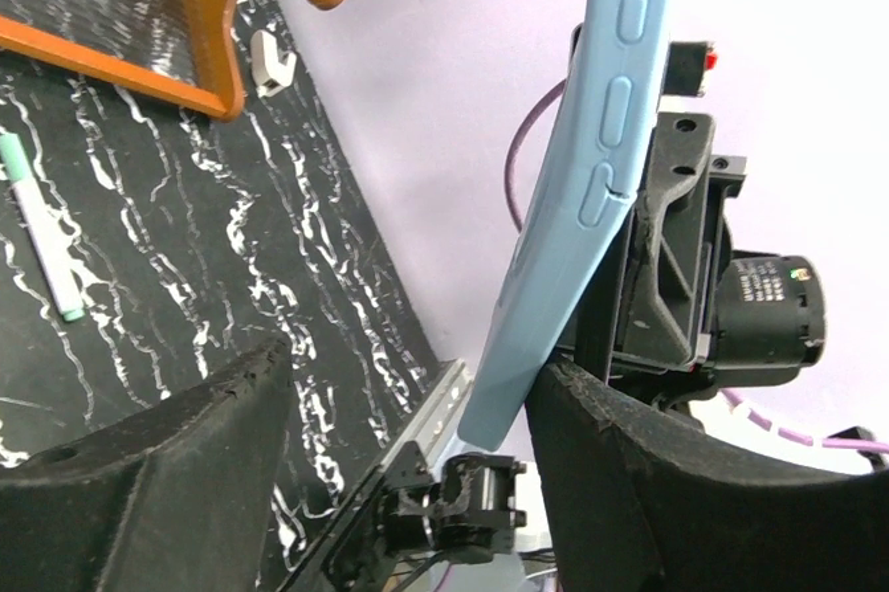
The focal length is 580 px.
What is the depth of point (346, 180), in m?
0.702
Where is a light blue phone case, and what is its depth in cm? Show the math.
Pixel: (591, 172)
Endpoints: (536, 193), (624, 218)
Size in the image = sqrt((624 - 536)^2 + (218 - 193)^2) = 91 px
True size ≈ 1.7 cm
Depth = focal length * true size / size in the image = 580 * 1.7 / 91 = 10.8 cm
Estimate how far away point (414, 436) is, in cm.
66.6
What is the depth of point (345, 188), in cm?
69.6
